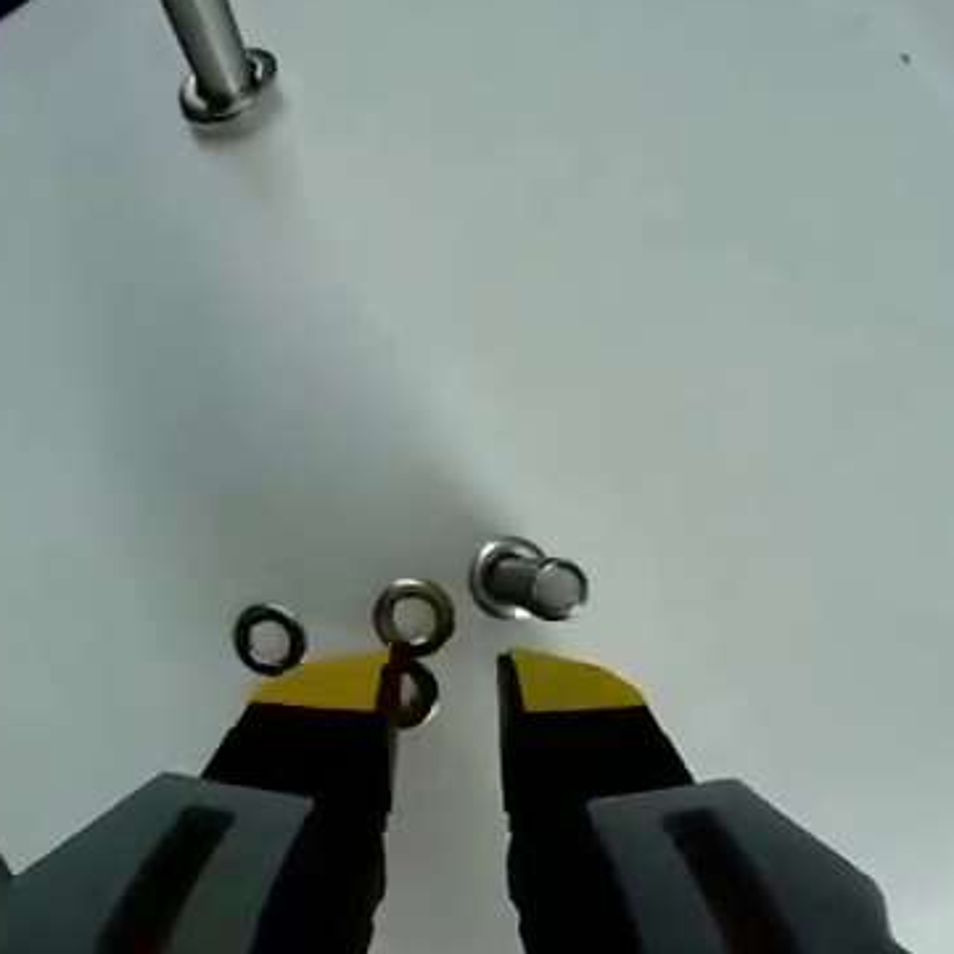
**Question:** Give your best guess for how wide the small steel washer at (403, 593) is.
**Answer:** about 0.8 inches

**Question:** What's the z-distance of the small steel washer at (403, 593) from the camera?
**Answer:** about 5.2 inches

